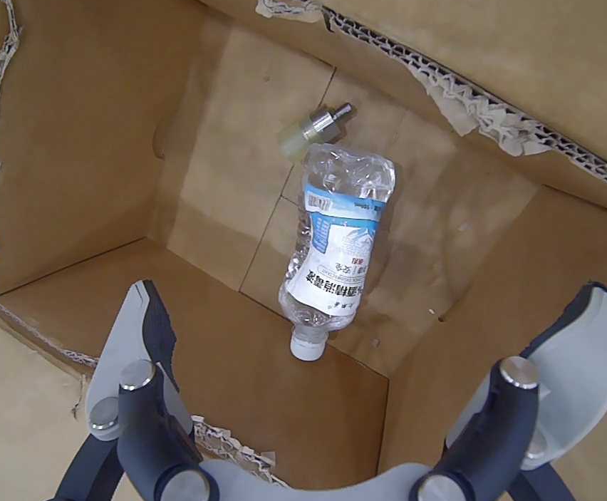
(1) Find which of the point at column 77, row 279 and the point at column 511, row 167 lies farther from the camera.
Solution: The point at column 77, row 279.
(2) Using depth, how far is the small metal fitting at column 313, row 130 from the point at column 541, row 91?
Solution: 7.3 inches.
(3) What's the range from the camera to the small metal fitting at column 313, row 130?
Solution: 10.3 inches.
